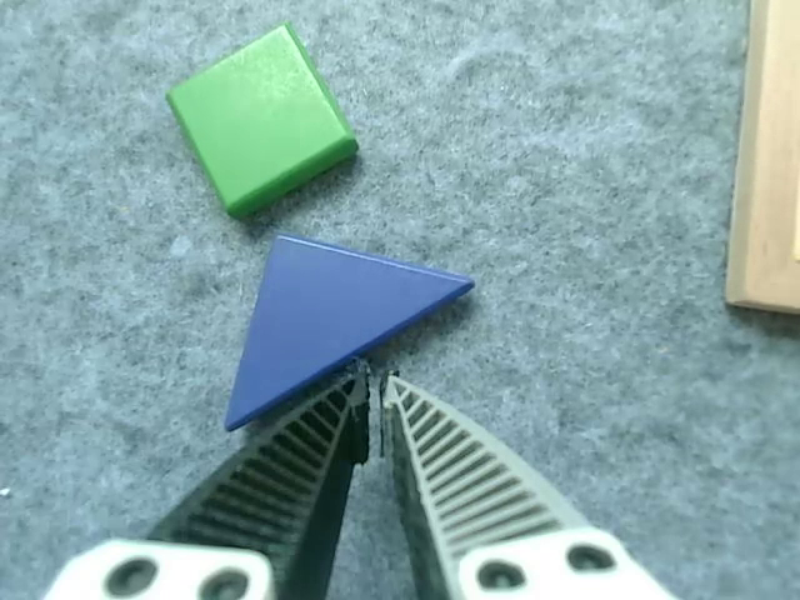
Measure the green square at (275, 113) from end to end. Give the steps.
Actual size ≈ 3.5 cm
Edges: (199, 158), (326, 85)
Size in the image = sqrt((326 - 199)^2 + (158 - 85)^2) = 146 px
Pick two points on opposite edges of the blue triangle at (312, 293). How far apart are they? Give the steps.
Actual size ≈ 3.3 cm
Edges: (279, 237), (351, 358)
Size in the image = sqrt((351 - 279)^2 + (358 - 237)^2) = 141 px
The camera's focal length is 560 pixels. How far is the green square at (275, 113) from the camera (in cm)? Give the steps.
Depth = focal length * actual size / size in the image = 560 * 3.5 / 146 = 13.4 cm
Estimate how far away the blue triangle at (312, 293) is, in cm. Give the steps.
Depth = focal length * actual size / size in the image = 560 * 3.3 / 141 = 13.1 cm
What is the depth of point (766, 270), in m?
0.12
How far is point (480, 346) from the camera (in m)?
0.13
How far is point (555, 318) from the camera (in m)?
0.13
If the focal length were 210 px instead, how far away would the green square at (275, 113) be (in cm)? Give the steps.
Depth = focal length * actual size / size in the image = 210 * 3.5 / 146 = 5.0 cm
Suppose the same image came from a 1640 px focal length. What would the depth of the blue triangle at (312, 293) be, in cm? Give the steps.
Depth = focal length * actual size / size in the image = 1640 * 3.3 / 141 = 38.4 cm
